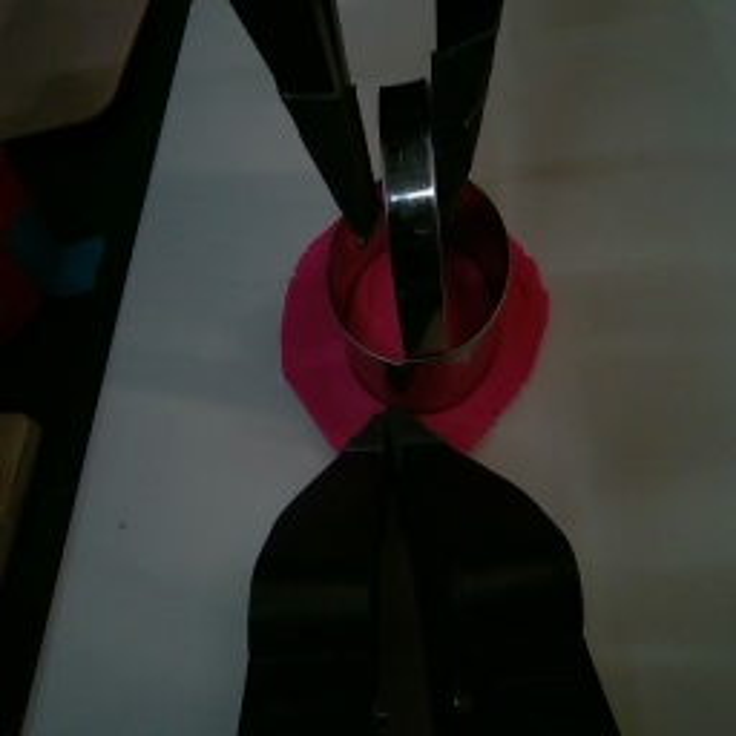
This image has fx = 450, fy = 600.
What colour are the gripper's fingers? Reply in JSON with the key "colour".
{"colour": "black"}

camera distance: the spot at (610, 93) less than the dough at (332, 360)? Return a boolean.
False

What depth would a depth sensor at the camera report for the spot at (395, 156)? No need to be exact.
That's 0.10 m.

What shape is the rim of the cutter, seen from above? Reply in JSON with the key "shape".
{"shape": "round"}

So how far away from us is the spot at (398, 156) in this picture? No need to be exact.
Roughly 0.10 m.

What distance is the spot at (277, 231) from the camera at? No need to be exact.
Its depth is about 0.18 m.

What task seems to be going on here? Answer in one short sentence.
A robot seems to be using a metal cutter to cut a shape out of flattened dough.

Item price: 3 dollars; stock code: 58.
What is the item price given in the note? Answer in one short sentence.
The item price is 3 dollars.

